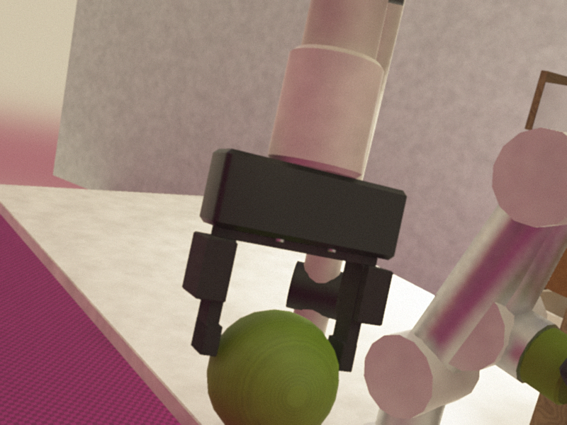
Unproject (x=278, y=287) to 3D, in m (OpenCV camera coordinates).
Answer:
(-0.010, 0.160, 1.426)

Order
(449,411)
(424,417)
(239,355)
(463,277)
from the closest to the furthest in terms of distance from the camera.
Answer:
(239,355), (463,277), (424,417), (449,411)

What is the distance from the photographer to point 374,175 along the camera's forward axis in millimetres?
3904

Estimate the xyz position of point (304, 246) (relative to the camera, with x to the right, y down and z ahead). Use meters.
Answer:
(0.012, 0.020, 0.398)

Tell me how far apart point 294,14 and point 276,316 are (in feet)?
12.949

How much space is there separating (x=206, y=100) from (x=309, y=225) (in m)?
4.256

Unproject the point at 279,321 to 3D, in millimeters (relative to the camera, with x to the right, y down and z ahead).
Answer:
(-2, 62, 381)

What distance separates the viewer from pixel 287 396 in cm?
36.3

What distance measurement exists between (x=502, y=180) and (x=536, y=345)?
0.577 ft

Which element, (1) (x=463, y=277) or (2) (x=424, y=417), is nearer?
(1) (x=463, y=277)

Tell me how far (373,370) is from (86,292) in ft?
1.977

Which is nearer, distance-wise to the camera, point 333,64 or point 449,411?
point 333,64

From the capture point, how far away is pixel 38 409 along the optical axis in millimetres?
2209

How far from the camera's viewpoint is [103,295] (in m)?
1.190

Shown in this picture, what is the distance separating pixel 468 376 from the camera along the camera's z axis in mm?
789

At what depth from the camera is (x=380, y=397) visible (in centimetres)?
78.3

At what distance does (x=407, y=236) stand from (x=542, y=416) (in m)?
2.904

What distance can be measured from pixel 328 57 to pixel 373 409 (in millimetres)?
726

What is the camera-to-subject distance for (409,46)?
3.735 metres

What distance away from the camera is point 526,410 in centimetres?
109.2

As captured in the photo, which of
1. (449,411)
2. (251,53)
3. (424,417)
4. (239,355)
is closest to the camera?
(239,355)

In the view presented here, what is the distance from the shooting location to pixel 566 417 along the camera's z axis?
90.9 cm

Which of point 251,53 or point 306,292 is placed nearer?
point 306,292
